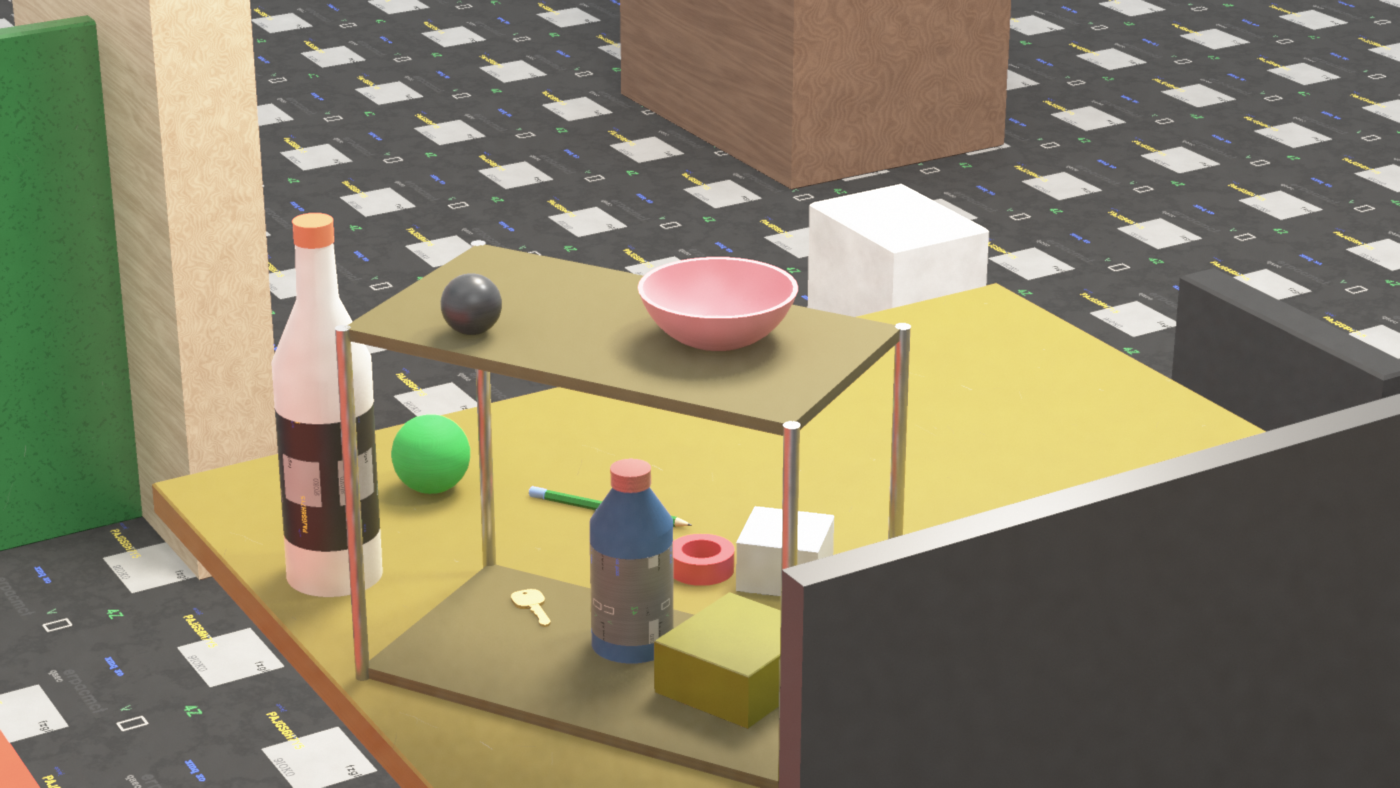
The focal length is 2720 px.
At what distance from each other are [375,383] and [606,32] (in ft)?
6.36

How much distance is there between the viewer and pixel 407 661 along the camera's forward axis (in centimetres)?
202.2

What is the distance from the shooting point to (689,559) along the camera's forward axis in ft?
7.05

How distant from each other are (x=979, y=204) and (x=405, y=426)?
297.4 cm

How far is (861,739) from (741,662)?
1.771ft

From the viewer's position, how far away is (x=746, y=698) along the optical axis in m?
1.93

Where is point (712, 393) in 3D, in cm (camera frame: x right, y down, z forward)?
(0.8, 0.0, 180.3)

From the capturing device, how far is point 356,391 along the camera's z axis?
207.3 cm

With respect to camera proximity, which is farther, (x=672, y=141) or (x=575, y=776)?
(x=672, y=141)

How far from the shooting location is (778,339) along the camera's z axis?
6.183ft

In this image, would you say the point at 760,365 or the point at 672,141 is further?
the point at 672,141

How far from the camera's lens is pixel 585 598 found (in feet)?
6.92

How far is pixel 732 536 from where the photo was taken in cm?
222.5

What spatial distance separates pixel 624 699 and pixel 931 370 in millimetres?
664

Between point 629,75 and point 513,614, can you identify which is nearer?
point 513,614

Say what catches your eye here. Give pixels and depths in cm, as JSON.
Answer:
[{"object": "box", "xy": [767, 544], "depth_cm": 211.8}]

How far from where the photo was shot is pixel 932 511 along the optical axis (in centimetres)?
226.6

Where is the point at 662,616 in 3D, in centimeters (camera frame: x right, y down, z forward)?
(-2.8, 16.5, 201.5)
